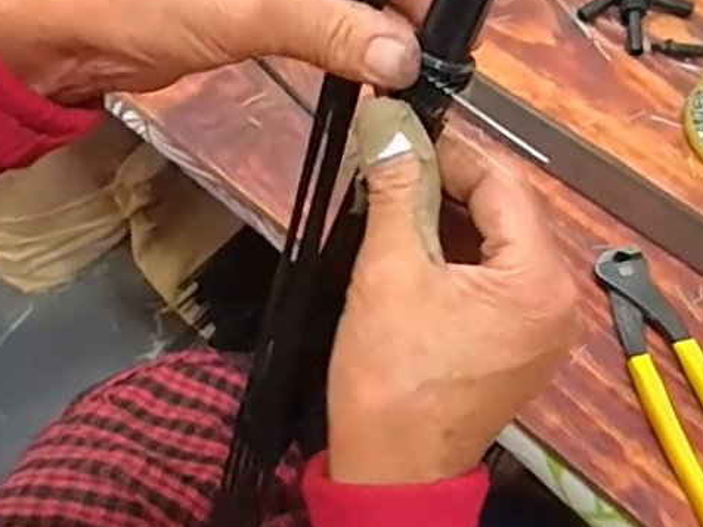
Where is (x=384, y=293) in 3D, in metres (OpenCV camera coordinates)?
(0.010, 0.009, 0.248)

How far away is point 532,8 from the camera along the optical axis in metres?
0.550

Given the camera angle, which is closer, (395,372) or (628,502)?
(395,372)

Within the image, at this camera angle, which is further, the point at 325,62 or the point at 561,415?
the point at 561,415

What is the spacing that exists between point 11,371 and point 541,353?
1180mm

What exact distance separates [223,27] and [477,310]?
11.6 centimetres

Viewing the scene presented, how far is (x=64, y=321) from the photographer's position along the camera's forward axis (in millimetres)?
1295

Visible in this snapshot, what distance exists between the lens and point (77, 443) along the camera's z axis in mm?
596

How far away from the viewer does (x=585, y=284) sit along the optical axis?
45.8 centimetres

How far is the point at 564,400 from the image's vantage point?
1.403ft

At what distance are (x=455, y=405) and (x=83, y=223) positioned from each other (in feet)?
3.548

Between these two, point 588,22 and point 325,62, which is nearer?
point 325,62

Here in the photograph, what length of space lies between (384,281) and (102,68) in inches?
4.58

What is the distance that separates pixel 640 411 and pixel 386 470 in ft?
0.770

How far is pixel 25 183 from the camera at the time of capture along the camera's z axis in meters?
1.126

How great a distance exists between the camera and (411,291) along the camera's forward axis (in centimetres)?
24.6

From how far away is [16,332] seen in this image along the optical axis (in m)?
1.280

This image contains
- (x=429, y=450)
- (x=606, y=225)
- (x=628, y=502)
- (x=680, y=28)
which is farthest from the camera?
(x=680, y=28)

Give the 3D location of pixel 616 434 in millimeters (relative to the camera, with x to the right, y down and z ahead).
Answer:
(138, 89, 421)

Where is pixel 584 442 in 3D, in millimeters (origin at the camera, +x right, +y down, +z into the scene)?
(120, 92, 417)

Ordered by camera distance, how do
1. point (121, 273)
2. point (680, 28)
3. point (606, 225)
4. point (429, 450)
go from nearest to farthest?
point (429, 450) → point (606, 225) → point (680, 28) → point (121, 273)

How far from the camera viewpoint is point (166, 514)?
1.825 ft

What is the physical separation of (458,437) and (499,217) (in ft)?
0.225
